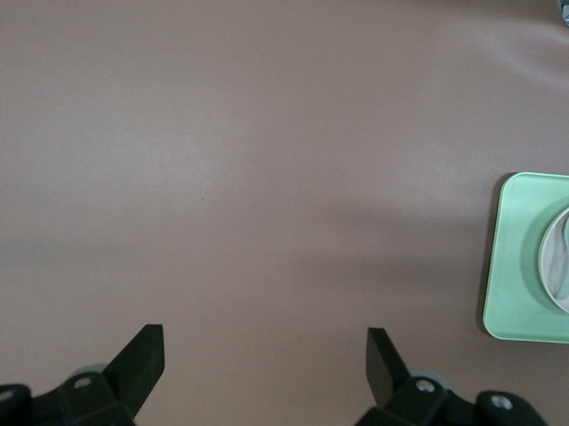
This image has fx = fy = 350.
(1) Am I right that the tray at (511, 266) is closer to the camera than pixel (132, 360), or not?
Solution: no
(2) How much distance separates the camera from pixel (258, 25)? In mm, please.
Solution: 498 millimeters
(3) how far apart pixel (357, 122) and the tray at (511, 266)
In mm, please.
Solution: 333 millimeters
(4) In this photo, does pixel (363, 107) lie less than 1100 millimeters from the point the shot was taken from?
Solution: yes
(5) depth from camera for pixel (344, 245)
In mm, please.
Solution: 530 millimeters
(6) What is the distance between the camera and pixel (35, 72)? In mm, please.
Solution: 490 millimeters
(7) How far apart are pixel (344, 245) and pixel (363, 107) in real space, point to point? In mm, please.
Solution: 210 millimeters
